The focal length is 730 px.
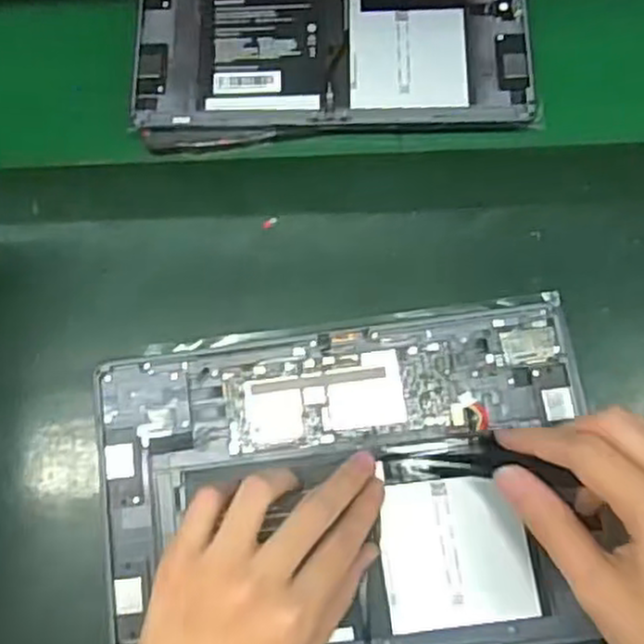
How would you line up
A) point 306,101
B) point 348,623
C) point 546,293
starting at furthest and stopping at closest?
point 306,101, point 546,293, point 348,623

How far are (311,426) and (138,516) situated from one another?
0.103 m

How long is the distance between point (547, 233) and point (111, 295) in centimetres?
26.3

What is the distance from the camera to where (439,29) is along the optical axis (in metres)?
0.471

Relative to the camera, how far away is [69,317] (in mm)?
438

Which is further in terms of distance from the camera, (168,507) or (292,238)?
(292,238)

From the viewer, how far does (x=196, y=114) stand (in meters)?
0.461

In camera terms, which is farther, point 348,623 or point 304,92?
point 304,92

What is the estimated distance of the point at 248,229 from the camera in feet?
1.453

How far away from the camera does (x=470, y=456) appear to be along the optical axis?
15.43 inches

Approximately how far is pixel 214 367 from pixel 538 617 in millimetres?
205

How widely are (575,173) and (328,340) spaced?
18.6 cm

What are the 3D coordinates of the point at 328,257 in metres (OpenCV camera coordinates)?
(0.003, -0.039, 0.436)

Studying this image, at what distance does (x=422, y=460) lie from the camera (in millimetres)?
392

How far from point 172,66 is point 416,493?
30.6 centimetres

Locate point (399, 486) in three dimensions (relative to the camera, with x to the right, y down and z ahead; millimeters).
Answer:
(40, 85, 390)

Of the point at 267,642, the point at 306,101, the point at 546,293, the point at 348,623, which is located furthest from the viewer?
the point at 306,101

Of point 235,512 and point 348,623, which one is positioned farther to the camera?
point 348,623

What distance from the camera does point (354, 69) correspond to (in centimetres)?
46.4

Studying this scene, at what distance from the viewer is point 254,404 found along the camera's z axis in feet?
1.304

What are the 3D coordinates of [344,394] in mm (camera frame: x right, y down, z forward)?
(11, 38, 399)

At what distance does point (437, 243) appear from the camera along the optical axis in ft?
1.427

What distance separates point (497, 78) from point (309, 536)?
0.991 ft
